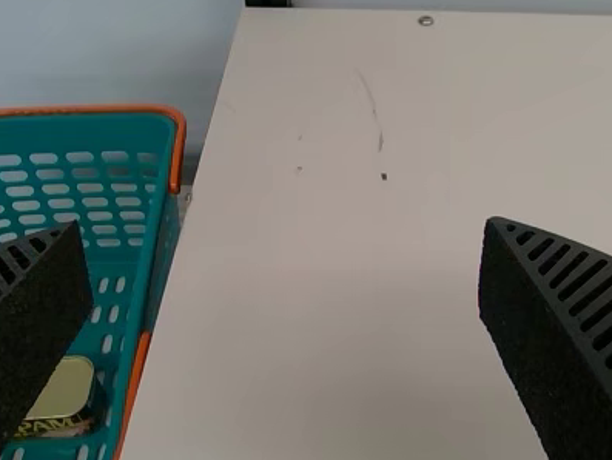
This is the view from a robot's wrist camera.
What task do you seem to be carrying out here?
I seem to be moving groceries between the white table and the basket beside it.

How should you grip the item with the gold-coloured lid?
Firmly, by its opposite sides

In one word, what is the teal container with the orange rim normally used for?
Storage

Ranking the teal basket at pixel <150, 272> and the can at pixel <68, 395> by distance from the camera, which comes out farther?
The can.

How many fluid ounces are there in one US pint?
There are 16 US fluid ounces in one US pint.

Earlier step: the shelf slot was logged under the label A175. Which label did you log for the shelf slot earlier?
A175

